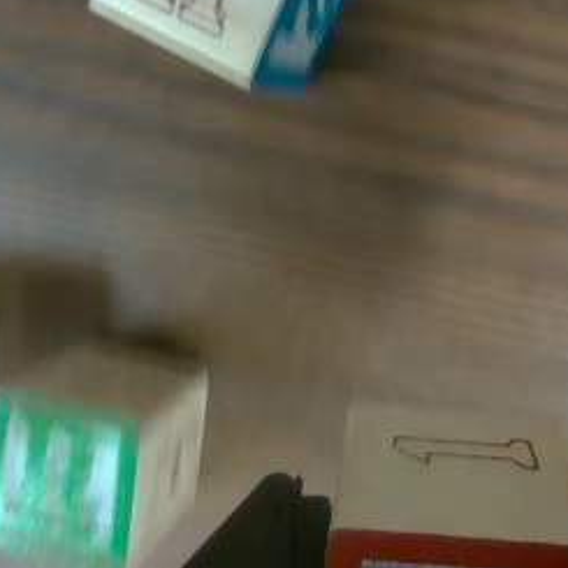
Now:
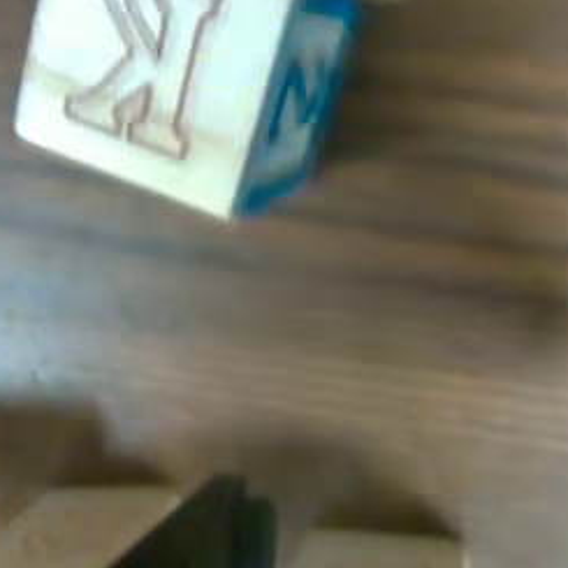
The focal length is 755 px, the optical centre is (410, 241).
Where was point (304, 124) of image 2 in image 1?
[312, 29]
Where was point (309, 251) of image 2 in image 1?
[300, 143]
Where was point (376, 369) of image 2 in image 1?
[343, 246]
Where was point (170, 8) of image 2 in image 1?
out of view
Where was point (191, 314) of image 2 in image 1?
[197, 188]
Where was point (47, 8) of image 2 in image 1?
out of view
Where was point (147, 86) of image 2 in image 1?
out of view
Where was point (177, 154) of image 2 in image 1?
[215, 30]
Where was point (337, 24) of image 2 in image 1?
out of view
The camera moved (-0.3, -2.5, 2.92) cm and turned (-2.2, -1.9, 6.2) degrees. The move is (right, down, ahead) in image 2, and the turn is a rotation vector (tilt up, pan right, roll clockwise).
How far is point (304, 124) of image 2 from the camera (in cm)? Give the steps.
Same point in image 1: (312, 29)
Lens distortion: small
Corrected for the turn = (312, 29) rotated by (2.2, 1.9, -6.2) degrees = (312, 9)
Parallax in y = 9 − 124 = -115 px
Pixels from centre = 9 − 241 = -232 px
Depth = (focal length × move down − pixels from centre × move ahead) / parallax = (755 × (-2.5) − (-232) × 2.92) / (-115) = (-1887.5 − (-677.44)) / (-115) = -1210.06 / (-115) = 10.5 cm
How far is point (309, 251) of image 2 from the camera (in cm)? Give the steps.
Same point in image 1: (300, 143)
Lens distortion: small
Corrected for the turn = (300, 143) rotated by (2.2, 1.9, -6.2) degrees = (313, 125)
Parallax in y = 125 − 251 = -126 px
Pixels from centre = 125 − 241 = -116 px
Depth = (focal length × move down − pixels from centre × move ahead) / parallax = (755 × (-2.5) − (-116) × 2.92) / (-126) = (-1887.5 − (-338.72)) / (-126) = -1548.78 / (-126) = 12.3 cm
